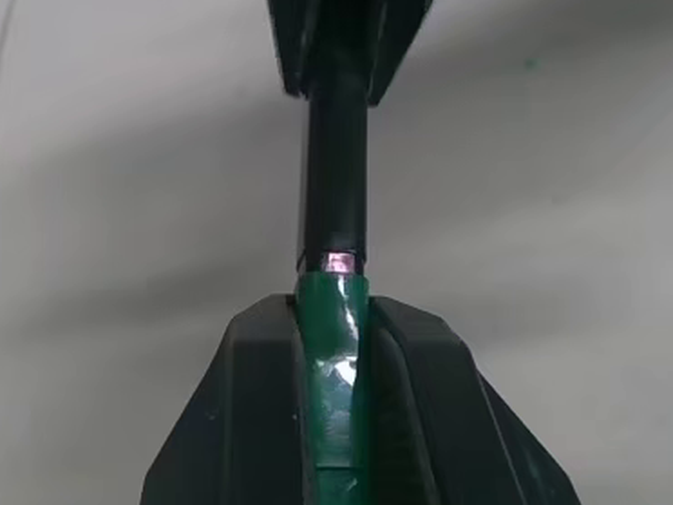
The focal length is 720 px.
> How far is point (518, 444) from me, looking through this camera?
7.1 cm.
> Work out how far the green cap at (333, 390) is from the camera's viewpoint.
8.8 cm.
> Which of the two, point (335, 285) or point (8, 17), is further from the camera?
Point (8, 17).
> Give the depth of point (505, 498) relative to the camera.
6.4 cm.
> How far back from the lens is point (395, 319)?
8.9 cm.
> Checking: how far is point (480, 250) from my camera right now?
18.2 cm.
> How far away does point (279, 368) sit from the point where this was shot?
7.7 cm.
